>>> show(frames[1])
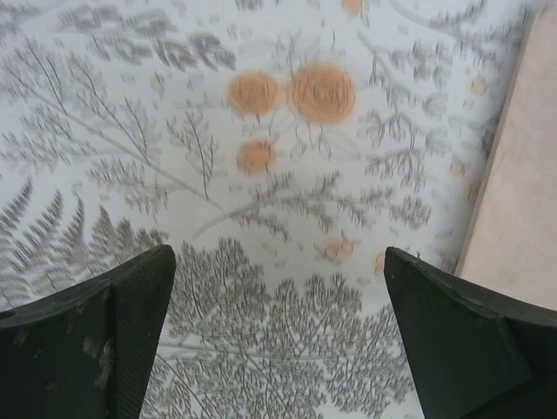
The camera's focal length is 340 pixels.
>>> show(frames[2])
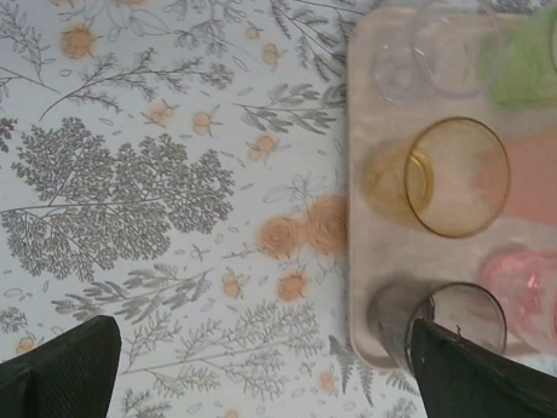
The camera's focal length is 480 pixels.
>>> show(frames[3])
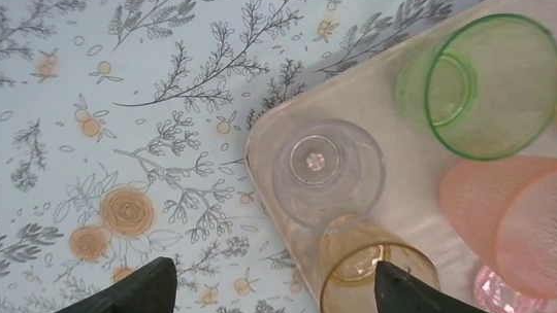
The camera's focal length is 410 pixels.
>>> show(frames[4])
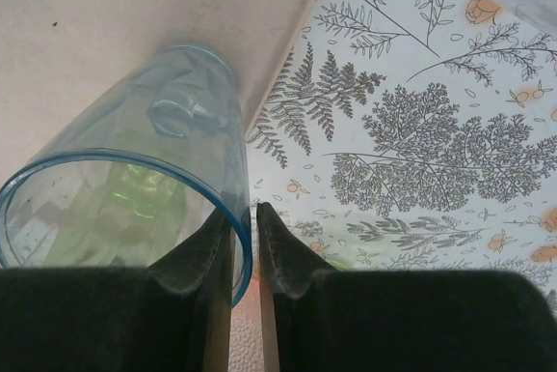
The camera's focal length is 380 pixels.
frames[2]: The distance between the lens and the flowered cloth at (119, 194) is thirty-two centimetres.
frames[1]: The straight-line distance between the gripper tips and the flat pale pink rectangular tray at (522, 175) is fifteen centimetres.
